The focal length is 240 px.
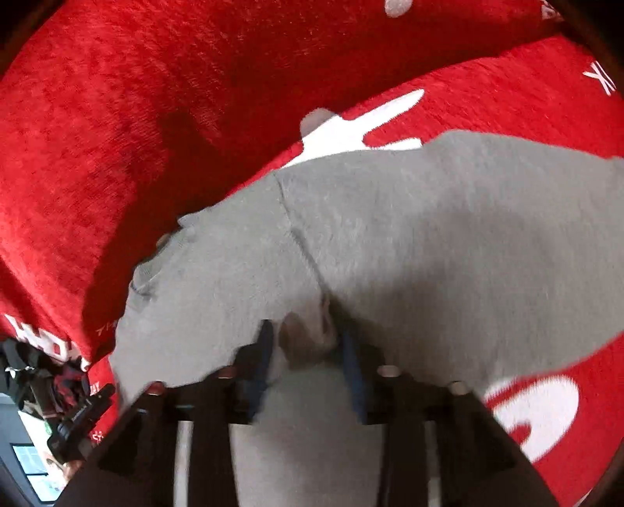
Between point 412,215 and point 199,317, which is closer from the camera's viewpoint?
point 412,215

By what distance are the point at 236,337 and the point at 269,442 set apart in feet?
0.232

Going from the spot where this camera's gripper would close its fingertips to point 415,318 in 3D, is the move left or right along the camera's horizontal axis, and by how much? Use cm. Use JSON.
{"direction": "right", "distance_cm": 5.2}

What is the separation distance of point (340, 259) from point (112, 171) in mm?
185

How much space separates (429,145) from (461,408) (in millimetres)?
150

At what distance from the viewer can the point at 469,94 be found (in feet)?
0.399

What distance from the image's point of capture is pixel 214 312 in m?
0.162

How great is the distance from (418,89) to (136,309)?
369mm

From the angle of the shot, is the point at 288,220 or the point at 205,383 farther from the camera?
the point at 288,220

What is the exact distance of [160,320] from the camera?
0.202 meters

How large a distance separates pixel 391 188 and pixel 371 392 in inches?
4.42

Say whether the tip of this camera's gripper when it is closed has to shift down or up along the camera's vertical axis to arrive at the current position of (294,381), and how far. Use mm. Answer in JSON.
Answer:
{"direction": "down", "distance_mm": 26}

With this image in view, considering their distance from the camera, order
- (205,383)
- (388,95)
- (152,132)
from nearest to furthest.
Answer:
(205,383) < (152,132) < (388,95)

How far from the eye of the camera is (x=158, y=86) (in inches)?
3.92

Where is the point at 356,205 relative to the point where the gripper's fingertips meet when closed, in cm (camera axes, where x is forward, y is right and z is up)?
(0.8, 2.9, 7.2)

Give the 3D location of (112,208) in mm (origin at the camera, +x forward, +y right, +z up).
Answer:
(159, -173, 52)

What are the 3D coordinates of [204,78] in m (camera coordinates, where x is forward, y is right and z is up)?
(0.111, -0.067, 0.123)

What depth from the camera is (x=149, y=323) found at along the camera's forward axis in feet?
0.695

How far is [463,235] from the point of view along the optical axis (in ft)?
0.355

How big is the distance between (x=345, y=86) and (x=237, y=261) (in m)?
0.168

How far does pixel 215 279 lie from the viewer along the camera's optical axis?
0.566ft

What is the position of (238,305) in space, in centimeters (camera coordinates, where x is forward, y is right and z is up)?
(15.3, -4.5, -2.6)

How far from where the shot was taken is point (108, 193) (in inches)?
5.68

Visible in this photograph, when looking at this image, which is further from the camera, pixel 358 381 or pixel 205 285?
pixel 205 285

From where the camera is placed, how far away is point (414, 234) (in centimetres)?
11.8

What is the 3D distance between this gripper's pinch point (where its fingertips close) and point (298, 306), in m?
0.015

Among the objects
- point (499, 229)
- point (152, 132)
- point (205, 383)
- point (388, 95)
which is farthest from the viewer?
point (388, 95)
